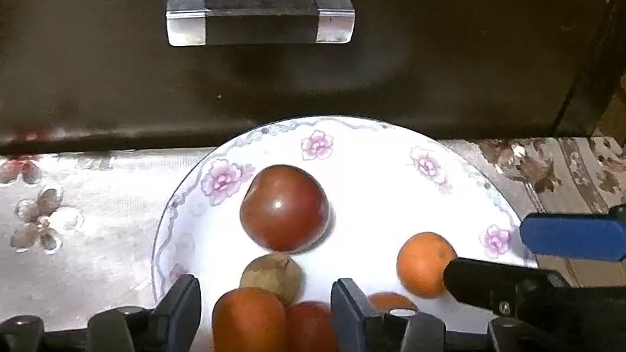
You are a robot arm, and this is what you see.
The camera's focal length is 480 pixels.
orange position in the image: x=425, y=264
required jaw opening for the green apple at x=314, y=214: Not in the image
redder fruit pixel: x=311, y=332
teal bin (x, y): Not in frame
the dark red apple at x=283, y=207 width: 4.2 centimetres
